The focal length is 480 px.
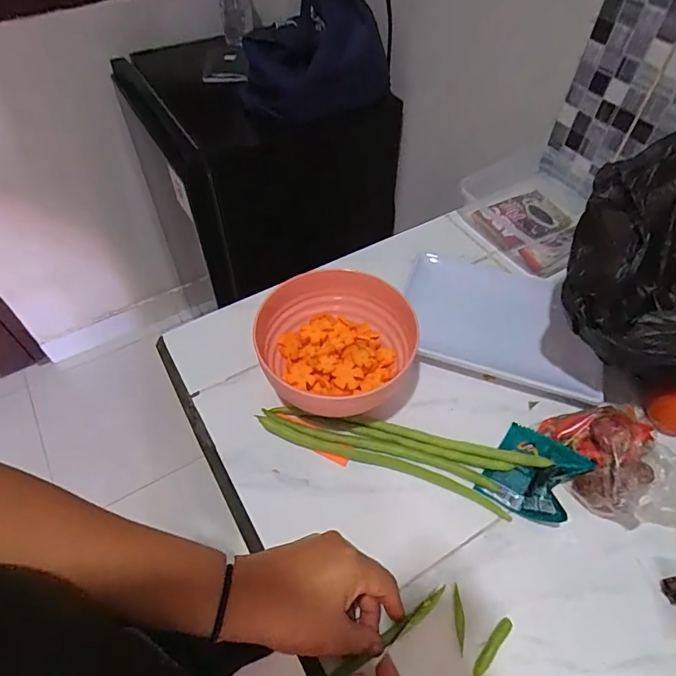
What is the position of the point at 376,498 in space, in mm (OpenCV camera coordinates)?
(33, 140, 413)

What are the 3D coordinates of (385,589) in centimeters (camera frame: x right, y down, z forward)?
(3.3, 17.5, 33.1)

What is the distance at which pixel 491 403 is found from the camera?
1.564 ft

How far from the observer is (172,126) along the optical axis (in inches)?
32.98

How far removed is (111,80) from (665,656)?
46.07 inches

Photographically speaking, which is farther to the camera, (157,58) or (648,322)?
(157,58)

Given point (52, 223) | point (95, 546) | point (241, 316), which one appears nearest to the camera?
point (95, 546)

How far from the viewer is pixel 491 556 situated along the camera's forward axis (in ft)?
1.26

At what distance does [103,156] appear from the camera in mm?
1122

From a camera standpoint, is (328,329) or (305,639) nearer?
(305,639)

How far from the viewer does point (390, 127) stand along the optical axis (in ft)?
3.42

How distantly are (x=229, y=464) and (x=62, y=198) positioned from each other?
1.11 metres

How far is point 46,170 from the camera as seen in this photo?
1.15 m

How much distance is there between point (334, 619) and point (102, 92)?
1.02 m

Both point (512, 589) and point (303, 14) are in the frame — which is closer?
point (512, 589)

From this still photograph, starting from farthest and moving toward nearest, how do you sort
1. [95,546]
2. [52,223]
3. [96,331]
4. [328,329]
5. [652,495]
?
[96,331] → [52,223] → [328,329] → [652,495] → [95,546]

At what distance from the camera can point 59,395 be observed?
1.50 meters

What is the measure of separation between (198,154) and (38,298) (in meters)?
0.89

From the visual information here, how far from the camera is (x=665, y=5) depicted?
51.7 centimetres

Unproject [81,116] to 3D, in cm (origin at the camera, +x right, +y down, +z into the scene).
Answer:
(-54.2, -46.8, 100.4)

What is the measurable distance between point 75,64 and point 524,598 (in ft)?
3.54

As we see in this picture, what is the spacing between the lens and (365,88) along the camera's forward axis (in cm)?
89.9

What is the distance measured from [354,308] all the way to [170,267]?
1131mm
